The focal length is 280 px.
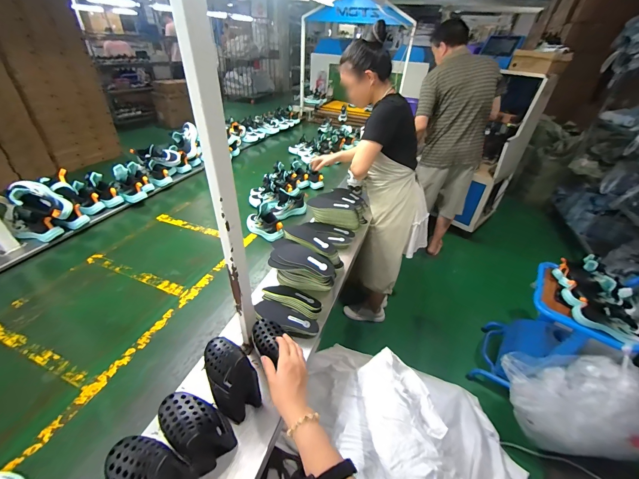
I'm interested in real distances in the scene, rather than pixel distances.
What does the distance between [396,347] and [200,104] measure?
1.388m

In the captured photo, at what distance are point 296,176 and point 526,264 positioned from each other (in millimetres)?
1572

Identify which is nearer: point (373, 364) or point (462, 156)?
point (373, 364)

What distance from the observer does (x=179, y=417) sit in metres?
0.477

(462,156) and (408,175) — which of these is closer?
(408,175)

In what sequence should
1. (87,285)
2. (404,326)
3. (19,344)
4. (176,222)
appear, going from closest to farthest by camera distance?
(19,344), (87,285), (176,222), (404,326)

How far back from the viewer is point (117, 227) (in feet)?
3.871

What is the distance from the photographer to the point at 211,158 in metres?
0.402

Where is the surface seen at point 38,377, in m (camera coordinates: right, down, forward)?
(-0.621, 0.305, 0.615)

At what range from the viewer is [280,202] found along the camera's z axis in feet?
3.906

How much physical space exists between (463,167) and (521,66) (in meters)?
0.757

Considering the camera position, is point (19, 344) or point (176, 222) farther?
point (176, 222)

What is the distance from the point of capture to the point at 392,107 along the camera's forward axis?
101.4 cm

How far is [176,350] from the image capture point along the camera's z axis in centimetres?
70.3

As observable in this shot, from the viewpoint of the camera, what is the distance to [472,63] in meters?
1.506

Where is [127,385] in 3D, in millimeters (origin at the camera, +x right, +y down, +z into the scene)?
(-431, 328, 624)

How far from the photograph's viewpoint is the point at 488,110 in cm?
156.9

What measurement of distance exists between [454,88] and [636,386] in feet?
4.931

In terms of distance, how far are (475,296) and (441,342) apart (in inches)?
22.93

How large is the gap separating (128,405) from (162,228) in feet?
2.239

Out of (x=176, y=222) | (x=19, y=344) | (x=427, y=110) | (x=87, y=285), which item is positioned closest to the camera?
(x=19, y=344)

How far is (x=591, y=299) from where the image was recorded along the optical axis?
987mm

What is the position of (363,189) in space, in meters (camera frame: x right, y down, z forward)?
(0.224, -0.254, 1.405)
